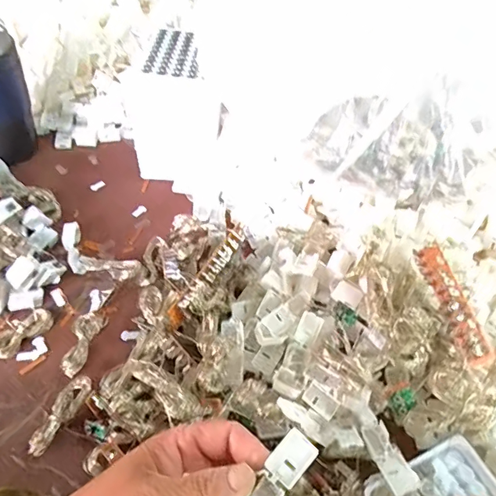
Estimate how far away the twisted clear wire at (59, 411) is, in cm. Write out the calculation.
Endpoints: (87, 376), (29, 455)
True size ≈ 7.4 cm
Size in pixels = √((87 − 29)² + (455 − 376)²) = 98 px
Focal length ≈ 450 px
Depth = focal length × true size ÷ size in pixels = 450 × 7.4 ÷ 98 = 34.0 cm
